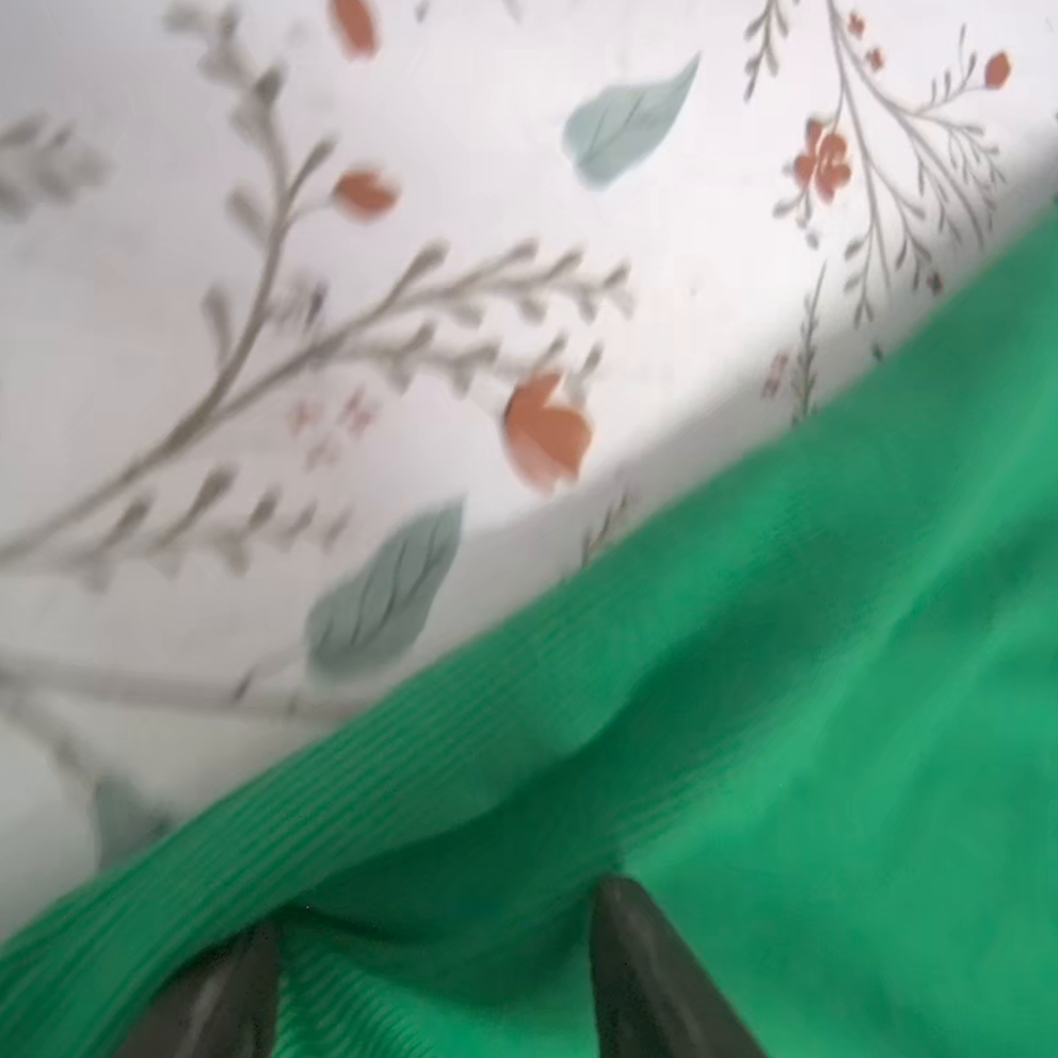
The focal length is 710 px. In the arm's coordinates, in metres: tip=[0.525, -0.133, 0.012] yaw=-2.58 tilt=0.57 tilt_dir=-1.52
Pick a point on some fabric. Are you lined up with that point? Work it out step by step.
Fabric: pixel (1032, 720)
Where the gripper would land: (411, 881)
Gap right in the picture: about 0.120 m
Gap up in the picture: about 0.016 m
Picture right, in the arm's axes = (cos(yaw), sin(yaw)) = (cos(-2.58), sin(-2.58)) = (-0.846, -0.533)
Picture up, in the arm's axes = (-sin(yaw), cos(yaw)) = (0.533, -0.846)
Move = gap right * picture right + gap up * picture up = 0.120 * (-0.846, -0.533) + 0.016 * (0.533, -0.846) = (-0.093, -0.077) m
New position = tip + move = (0.525, -0.133) + (-0.093, -0.077) = (0.432, -0.210) m
Distance to move = sqrt((-0.093)^2 + (-0.077)^2) = 0.121 m
Lined up (within 0.02 m)? 0.121 >= 0.02, so no
